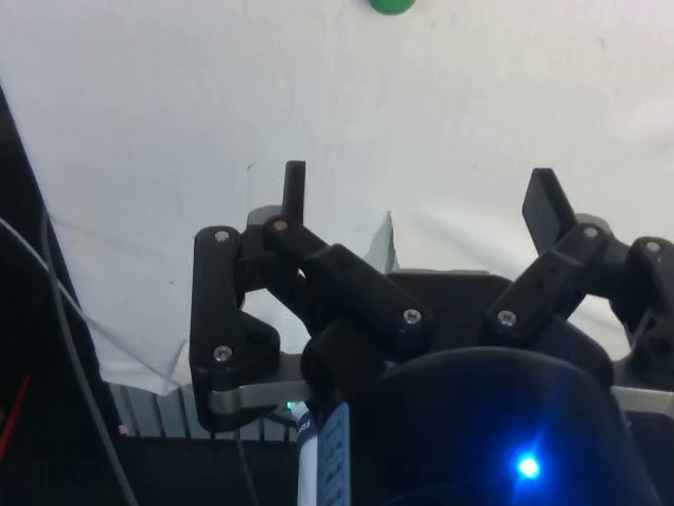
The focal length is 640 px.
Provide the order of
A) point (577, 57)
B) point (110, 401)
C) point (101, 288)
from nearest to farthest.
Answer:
point (577, 57), point (101, 288), point (110, 401)

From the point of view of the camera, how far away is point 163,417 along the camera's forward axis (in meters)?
1.01

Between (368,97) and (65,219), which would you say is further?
(65,219)

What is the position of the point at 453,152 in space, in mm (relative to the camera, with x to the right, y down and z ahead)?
(115, -112, 643)

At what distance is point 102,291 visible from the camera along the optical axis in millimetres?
796

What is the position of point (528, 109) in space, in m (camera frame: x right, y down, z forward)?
(0.178, -0.146, 0.608)

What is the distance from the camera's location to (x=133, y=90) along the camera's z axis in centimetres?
59.6

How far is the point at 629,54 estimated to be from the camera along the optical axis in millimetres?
568

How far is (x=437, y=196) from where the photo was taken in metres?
0.68

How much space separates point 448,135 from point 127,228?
366 millimetres

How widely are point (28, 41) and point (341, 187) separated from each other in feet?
1.04

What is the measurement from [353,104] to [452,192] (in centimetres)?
14.9

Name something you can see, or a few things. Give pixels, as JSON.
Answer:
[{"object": "ball", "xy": [391, 5]}]

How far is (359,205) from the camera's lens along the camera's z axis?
693 millimetres

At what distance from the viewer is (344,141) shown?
2.081 feet

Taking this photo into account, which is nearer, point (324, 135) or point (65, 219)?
point (324, 135)

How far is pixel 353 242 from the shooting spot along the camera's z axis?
73.5 centimetres

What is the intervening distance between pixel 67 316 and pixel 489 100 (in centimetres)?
58.4
